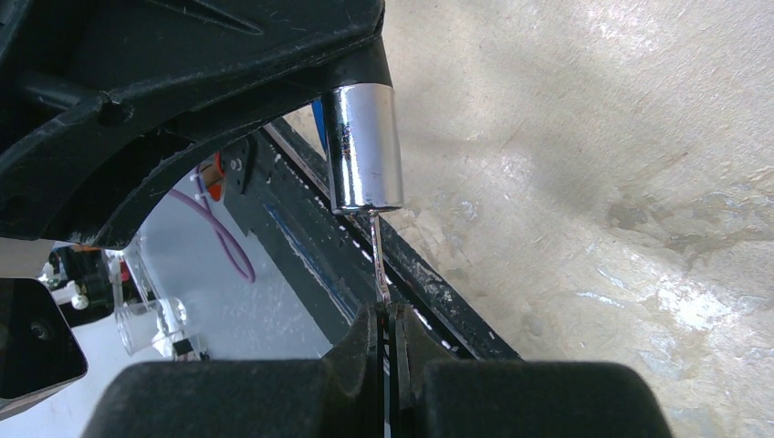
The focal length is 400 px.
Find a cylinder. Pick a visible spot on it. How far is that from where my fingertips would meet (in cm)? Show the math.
Where the fingertips would meet: at (389, 294), depth ≈ 14.8 cm
Cylinder: at (359, 105), depth ≈ 12.4 cm
Ahead = object depth - fingertip depth = 12.4 - 14.8 = -2.4 cm
Right of the fingertips ≈ -0.9 cm
Down from the fingertips ≈ -6.3 cm
Total distance = sqrt(ahead^2 + right^2 + down^2) = sqrt((-2.4)^2 + (-0.9)^2 + (-6.3)^2) = 6.8 cm
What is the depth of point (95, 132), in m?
0.10
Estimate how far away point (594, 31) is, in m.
0.17
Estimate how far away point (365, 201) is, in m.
0.12
